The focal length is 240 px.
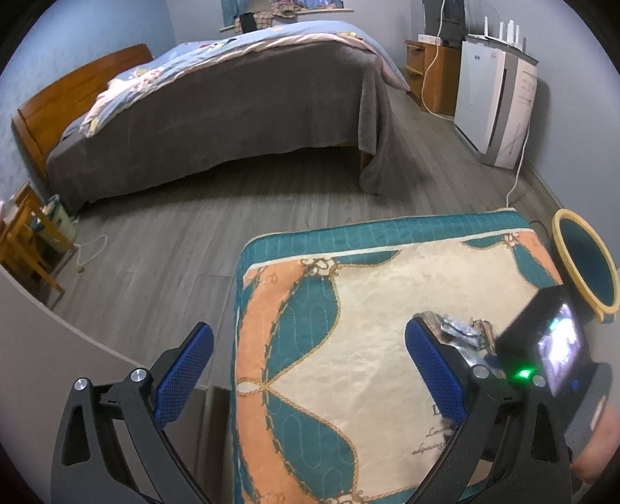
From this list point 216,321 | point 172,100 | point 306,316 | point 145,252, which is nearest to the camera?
point 306,316

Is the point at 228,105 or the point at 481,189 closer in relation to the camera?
the point at 228,105

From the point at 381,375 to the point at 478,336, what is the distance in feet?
0.436

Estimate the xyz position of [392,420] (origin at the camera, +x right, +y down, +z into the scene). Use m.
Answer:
(0.085, 0.172, 0.193)

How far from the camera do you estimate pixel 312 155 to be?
943mm

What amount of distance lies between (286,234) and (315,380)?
0.209m

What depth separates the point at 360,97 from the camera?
0.555 meters

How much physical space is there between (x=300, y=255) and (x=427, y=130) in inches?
46.45

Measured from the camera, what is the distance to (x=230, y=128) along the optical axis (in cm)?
68.1

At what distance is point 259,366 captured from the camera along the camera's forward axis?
0.244m

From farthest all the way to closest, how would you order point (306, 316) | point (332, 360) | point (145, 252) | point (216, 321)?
point (145, 252) → point (216, 321) → point (306, 316) → point (332, 360)

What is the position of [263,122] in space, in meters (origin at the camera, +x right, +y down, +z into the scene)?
(-0.142, -0.399, 0.659)

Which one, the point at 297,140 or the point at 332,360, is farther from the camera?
the point at 297,140

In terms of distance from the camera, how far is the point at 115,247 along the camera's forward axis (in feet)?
2.495

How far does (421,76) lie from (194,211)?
4.971 feet

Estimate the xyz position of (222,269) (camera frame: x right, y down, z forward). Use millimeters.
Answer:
(-240, 46, 633)

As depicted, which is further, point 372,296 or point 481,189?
point 481,189

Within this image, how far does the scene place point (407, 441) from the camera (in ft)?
0.573

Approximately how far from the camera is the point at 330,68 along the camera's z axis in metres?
0.517

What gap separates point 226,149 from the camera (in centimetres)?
74.0

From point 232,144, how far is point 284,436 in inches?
31.48

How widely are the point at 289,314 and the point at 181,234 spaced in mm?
636

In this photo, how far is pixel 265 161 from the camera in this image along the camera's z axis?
95.8 cm
